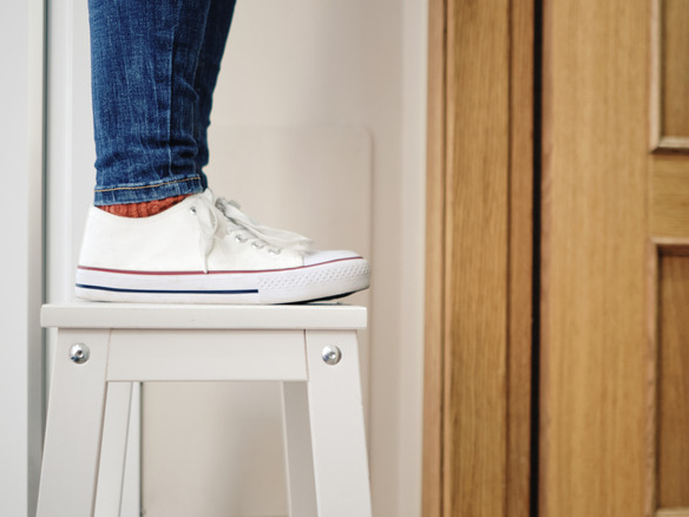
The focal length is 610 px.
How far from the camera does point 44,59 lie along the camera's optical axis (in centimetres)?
88

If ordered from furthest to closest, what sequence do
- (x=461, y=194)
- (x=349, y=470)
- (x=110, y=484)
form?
(x=461, y=194)
(x=110, y=484)
(x=349, y=470)

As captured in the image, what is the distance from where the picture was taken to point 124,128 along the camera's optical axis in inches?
19.9

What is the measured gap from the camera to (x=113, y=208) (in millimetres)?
517

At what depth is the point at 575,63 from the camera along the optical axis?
767 mm

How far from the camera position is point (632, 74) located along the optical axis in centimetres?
77

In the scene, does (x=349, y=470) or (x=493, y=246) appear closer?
(x=349, y=470)

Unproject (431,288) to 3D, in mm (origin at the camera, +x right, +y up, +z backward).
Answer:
(124, -43, -868)

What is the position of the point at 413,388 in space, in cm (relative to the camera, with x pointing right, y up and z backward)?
(10, -20, -91)

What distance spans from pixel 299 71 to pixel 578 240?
0.46m

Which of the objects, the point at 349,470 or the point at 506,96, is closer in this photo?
the point at 349,470

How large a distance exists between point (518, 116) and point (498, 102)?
3cm

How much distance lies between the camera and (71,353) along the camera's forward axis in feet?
1.52

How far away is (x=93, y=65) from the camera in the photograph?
1.71 feet

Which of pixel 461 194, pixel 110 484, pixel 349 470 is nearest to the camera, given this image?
pixel 349 470

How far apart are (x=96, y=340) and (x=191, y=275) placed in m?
0.09

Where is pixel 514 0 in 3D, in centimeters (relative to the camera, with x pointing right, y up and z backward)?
(23, 35, -82)

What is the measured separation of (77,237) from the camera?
87 cm

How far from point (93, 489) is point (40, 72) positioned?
2.19ft

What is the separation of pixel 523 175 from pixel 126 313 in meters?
0.57

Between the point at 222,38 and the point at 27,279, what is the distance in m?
0.51

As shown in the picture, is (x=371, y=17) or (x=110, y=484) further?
(x=371, y=17)

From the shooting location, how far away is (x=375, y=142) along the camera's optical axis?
912 millimetres
